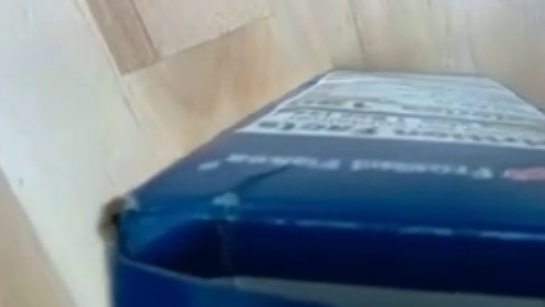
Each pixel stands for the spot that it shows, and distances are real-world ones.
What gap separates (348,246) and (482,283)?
11mm

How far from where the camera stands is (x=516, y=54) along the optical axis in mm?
144

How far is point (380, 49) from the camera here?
0.493ft

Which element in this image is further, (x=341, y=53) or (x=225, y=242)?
(x=341, y=53)

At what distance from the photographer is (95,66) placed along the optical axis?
164 mm

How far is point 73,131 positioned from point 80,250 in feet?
0.113

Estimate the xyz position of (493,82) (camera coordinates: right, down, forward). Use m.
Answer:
(0.053, -0.017, 0.142)

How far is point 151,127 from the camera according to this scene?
0.543ft

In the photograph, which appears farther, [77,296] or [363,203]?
[77,296]

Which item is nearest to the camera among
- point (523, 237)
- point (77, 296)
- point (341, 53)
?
point (523, 237)

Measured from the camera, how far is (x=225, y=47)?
0.515 ft

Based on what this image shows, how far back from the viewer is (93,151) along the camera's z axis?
17.0cm

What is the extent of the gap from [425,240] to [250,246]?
0.51 inches

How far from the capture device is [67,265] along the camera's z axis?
17.9 centimetres

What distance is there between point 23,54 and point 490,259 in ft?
0.496

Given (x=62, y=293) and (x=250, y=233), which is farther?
(x=62, y=293)

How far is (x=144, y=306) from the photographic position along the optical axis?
0.046 metres

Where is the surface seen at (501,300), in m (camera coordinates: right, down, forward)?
(0.017, 0.011, 0.043)

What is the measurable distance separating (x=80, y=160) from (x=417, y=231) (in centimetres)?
14.3

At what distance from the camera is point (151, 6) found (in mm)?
158

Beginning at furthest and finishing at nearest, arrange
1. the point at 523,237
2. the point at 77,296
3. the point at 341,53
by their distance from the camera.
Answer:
the point at 77,296, the point at 341,53, the point at 523,237

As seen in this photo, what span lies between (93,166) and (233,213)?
13.4cm

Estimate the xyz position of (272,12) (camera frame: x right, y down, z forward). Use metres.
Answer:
(0.001, -0.034, 0.153)
